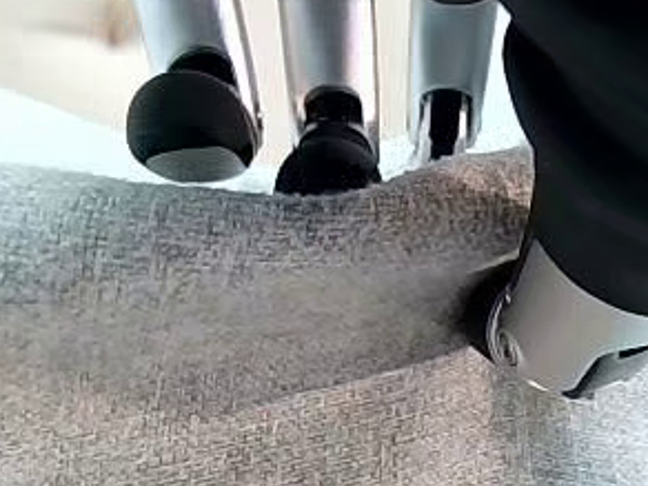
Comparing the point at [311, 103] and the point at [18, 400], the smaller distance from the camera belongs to the point at [18, 400].
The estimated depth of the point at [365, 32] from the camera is 15.0 centimetres.
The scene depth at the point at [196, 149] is 13.1 centimetres.
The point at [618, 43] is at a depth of 5.6 centimetres.
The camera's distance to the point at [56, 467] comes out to 11.0 centimetres.
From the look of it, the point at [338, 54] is 14.8 centimetres from the camera.
